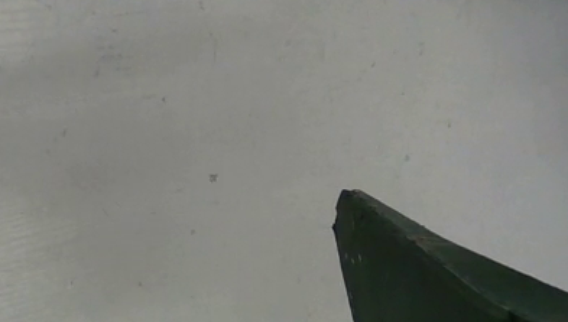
(1) which is nearer, pixel (390,39) or pixel (551,124)
Solution: pixel (390,39)
(2) How far away from the viewer does pixel (68,74) sit in millimeters?
Solution: 294
(3) Pixel (294,12) — depth in millimeters?
Solution: 353
(4) What's the distance from my viewpoint to pixel (243,59) in millimeters?
Solution: 342
